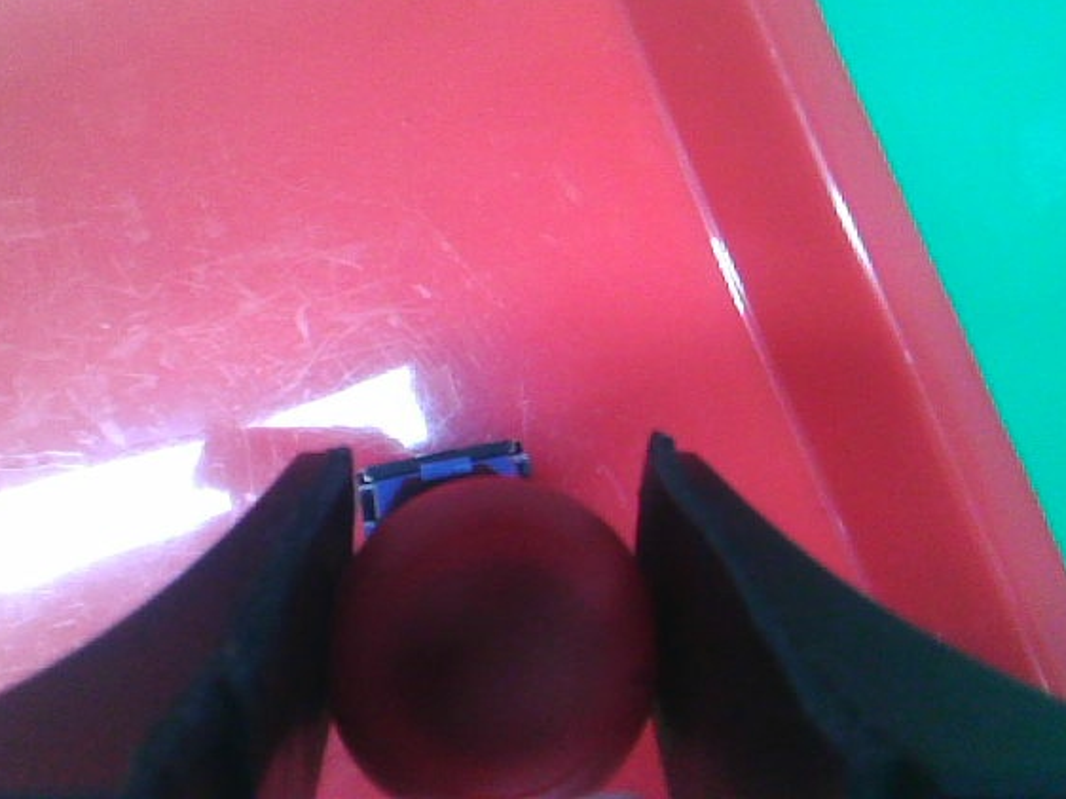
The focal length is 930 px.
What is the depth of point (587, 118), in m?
0.192
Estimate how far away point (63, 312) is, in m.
0.169
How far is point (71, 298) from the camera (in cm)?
17.0
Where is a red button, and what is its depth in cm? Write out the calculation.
Position in the image: (497, 634)
Edges: (334, 637), (653, 637)
Span in pixels = 653 - 334 = 319 px
True span ≈ 3.6 cm
Depth = focal length * true span / span in pixels = 930 * 3.6 / 319 = 10.5 cm
